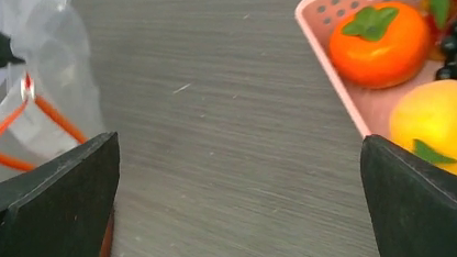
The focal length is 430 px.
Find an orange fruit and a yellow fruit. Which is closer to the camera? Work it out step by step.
Orange fruit: at (378, 47), depth: about 35.8 cm
Yellow fruit: at (446, 119), depth: about 28.0 cm
Comparison: 28.0 < 35.8
Answer: yellow fruit
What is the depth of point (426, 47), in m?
0.364
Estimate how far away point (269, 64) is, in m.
0.491
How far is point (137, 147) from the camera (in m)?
0.514
